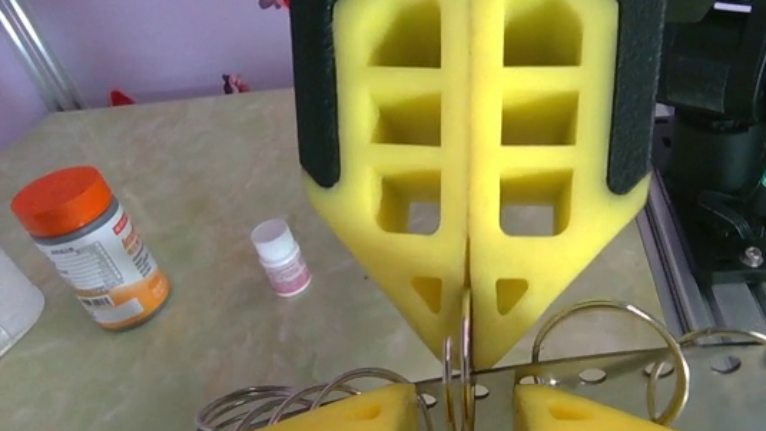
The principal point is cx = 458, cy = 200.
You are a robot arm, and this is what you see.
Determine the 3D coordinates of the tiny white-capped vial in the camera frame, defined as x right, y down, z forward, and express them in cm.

(-12.0, 3.9, 38.4)

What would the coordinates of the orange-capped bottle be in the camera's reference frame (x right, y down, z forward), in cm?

(-23.3, 3.1, 35.4)

